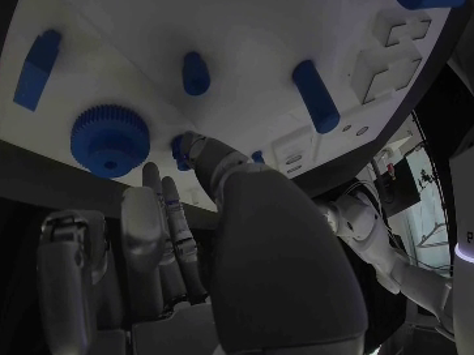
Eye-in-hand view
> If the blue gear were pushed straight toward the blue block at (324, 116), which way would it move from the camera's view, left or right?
Right.
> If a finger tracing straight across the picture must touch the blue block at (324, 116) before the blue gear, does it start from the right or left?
Right.
